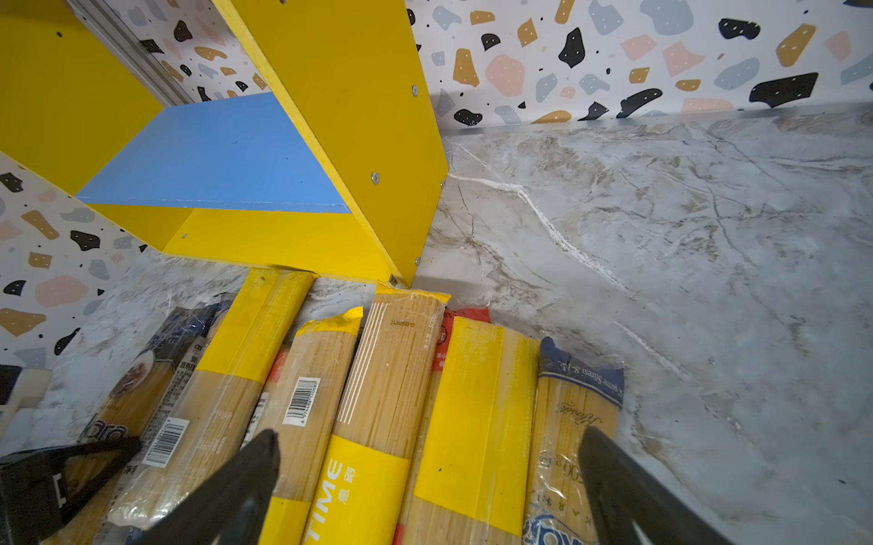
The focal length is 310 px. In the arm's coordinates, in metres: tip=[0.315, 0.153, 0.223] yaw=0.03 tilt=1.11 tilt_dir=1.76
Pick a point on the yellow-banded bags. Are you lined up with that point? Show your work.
Yellow-banded bags: at (471, 400)
Where the gripper would land if it went straight down: (494, 477)
Offset right in the picture ≈ -0.011 m
Offset up in the picture ≈ 0.050 m
Picture right, in the arm's axes = (cos(yaw), sin(yaw)) = (cos(0.03), sin(0.03)) = (1.000, 0.030)
Picture up, in the arm's axes = (-sin(yaw), cos(yaw)) = (-0.030, 1.000)
Move = offset right × picture right + offset up × picture up = -0.011 × (1.000, 0.030) + 0.050 × (-0.030, 1.000) = (-0.012, 0.050) m
Goal = tip + move = (0.315, 0.153) + (-0.012, 0.050) = (0.303, 0.203) m
Length of the move = √((-0.012)² + 0.050²) = 0.051 m
Lined up (within 0.02 m)? 0.051 ≥ 0.02, so no
